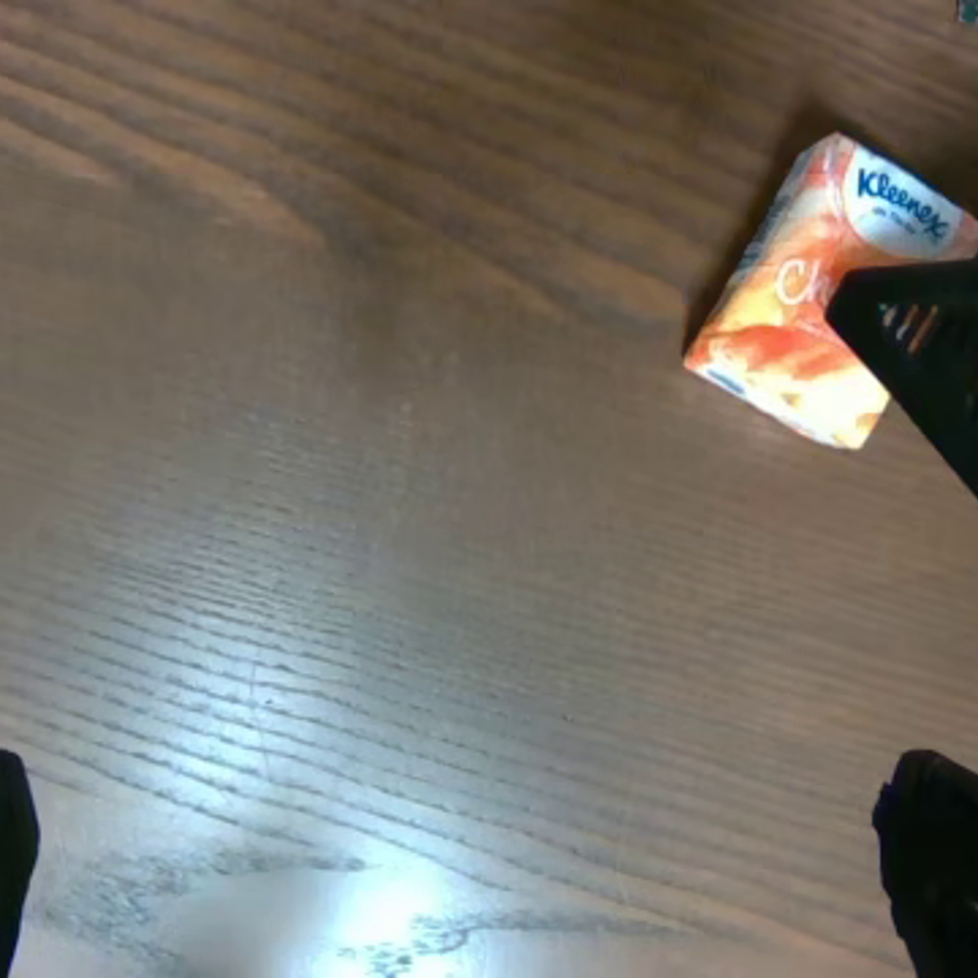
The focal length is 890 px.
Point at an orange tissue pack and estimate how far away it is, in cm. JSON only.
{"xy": [857, 215], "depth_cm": 24.0}
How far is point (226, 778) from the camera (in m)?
0.272
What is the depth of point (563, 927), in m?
0.286
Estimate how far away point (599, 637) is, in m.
0.278
